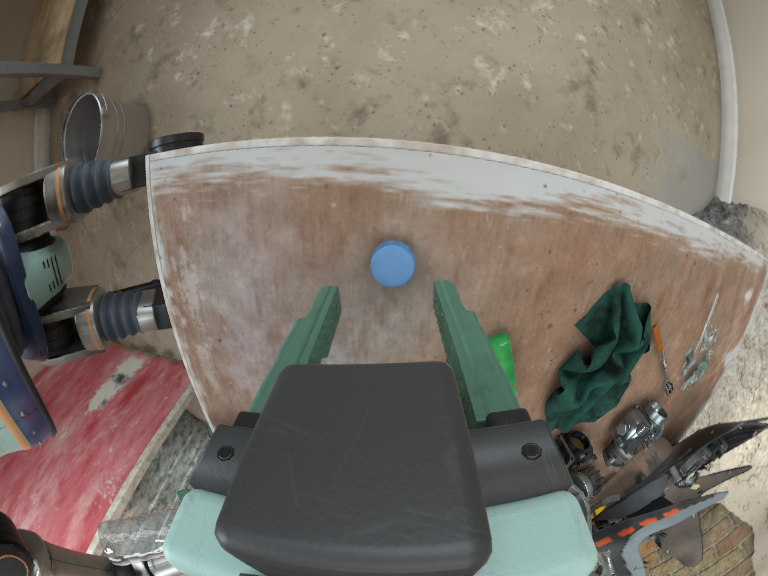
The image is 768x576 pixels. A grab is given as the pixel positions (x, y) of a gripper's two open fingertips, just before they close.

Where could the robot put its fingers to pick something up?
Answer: [[359, 261], [428, 260]]

